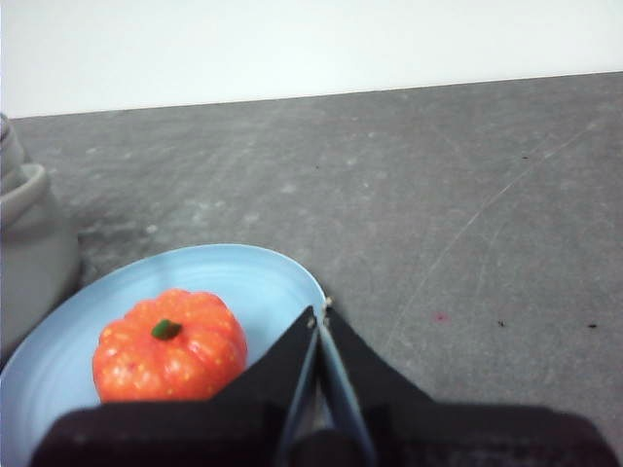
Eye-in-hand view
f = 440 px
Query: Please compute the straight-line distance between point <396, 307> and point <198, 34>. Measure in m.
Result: 0.637
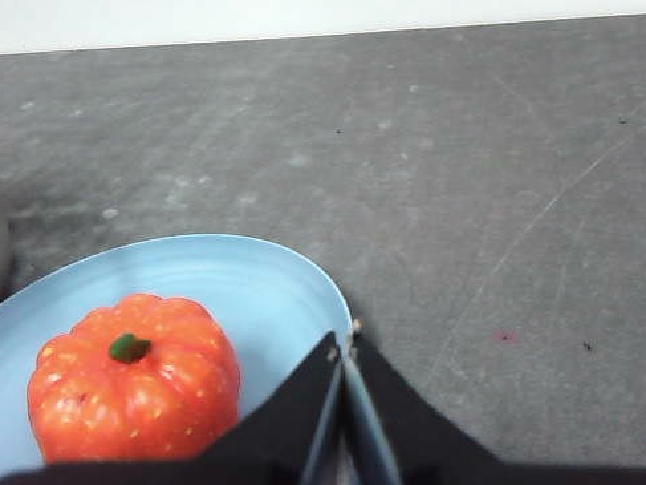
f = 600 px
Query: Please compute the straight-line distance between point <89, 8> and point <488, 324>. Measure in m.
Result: 0.731
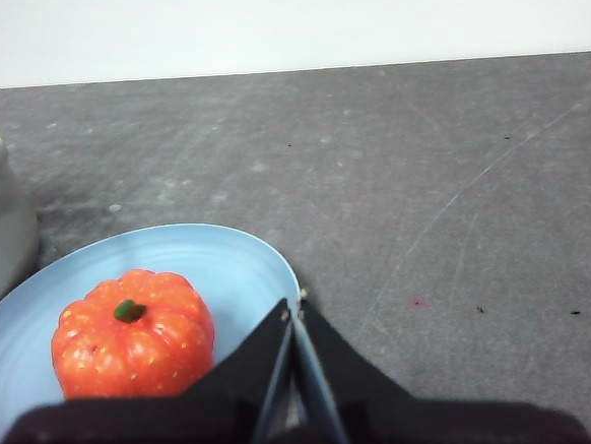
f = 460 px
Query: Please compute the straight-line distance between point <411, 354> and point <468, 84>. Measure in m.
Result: 0.451
